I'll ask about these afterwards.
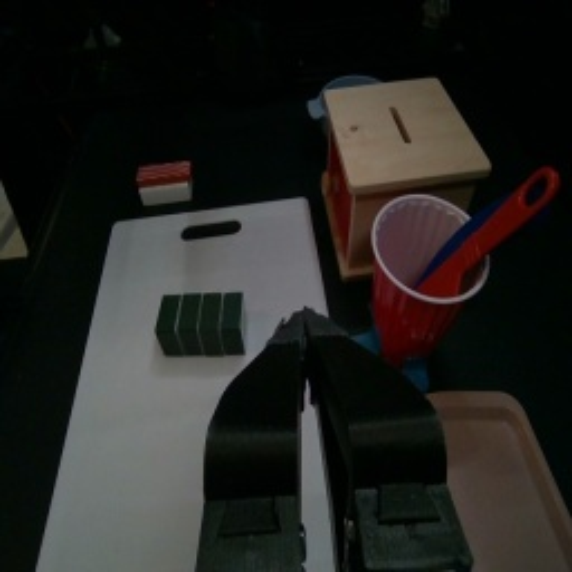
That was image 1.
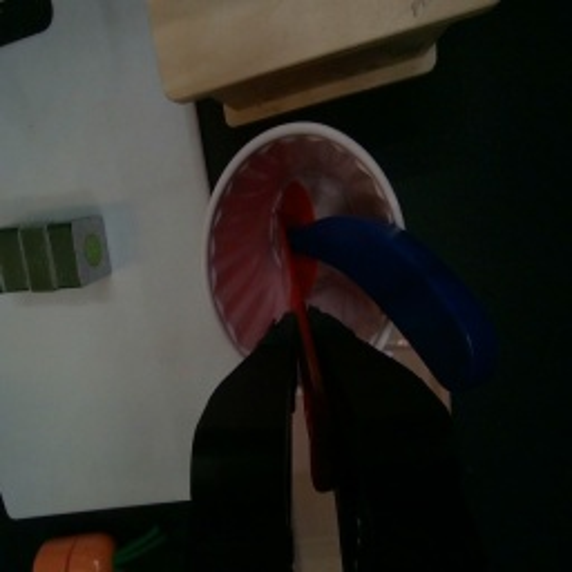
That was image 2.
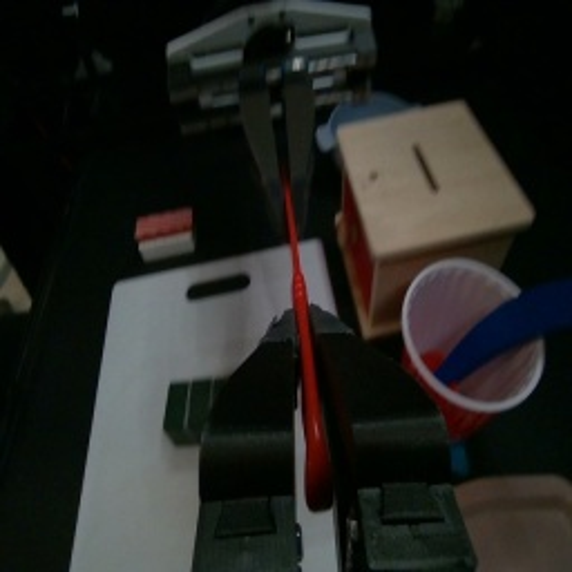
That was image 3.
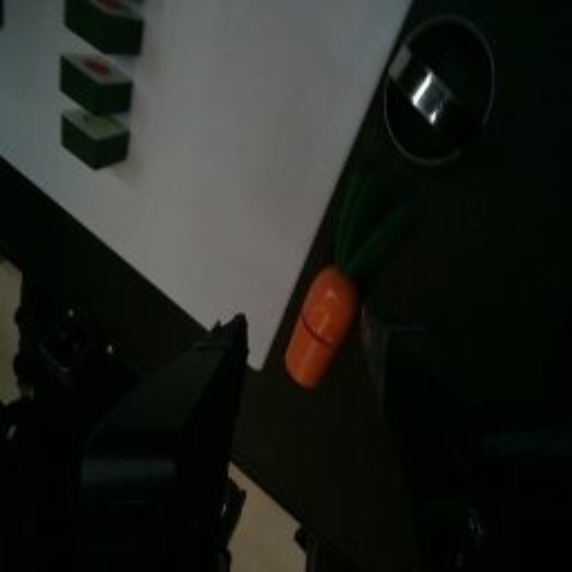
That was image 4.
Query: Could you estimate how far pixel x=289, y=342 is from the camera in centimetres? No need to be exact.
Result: 32
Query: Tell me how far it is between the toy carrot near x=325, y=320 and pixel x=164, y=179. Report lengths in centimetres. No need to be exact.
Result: 17
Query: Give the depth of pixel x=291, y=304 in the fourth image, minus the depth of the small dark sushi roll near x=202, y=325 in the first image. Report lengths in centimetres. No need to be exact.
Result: -6
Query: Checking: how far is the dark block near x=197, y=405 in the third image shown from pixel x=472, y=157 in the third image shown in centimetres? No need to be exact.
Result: 34
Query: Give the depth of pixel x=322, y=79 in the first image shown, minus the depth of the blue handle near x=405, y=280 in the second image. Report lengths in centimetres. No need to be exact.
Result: 56
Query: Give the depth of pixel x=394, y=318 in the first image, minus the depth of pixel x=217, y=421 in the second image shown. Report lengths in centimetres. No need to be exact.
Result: 25
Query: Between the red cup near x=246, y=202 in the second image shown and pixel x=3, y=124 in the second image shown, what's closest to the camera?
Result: red cup near x=246, y=202 in the second image shown
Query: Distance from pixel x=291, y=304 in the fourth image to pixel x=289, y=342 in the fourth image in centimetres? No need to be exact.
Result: 3
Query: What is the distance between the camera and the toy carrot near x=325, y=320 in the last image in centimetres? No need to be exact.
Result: 27
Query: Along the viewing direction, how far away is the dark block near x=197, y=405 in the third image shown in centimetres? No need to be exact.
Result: 34
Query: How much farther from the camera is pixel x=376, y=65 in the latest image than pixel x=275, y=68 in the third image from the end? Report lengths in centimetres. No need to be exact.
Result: 7
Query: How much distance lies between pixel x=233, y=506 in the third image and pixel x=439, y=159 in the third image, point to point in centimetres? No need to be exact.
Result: 37
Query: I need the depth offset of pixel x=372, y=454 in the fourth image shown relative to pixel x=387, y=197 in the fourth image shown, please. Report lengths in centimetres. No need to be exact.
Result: 7
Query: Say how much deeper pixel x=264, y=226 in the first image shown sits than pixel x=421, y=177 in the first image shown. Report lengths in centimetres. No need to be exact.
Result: 14
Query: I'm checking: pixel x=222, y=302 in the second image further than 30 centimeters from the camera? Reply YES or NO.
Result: NO.
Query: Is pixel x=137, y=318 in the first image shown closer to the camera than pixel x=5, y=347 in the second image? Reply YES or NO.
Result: NO.
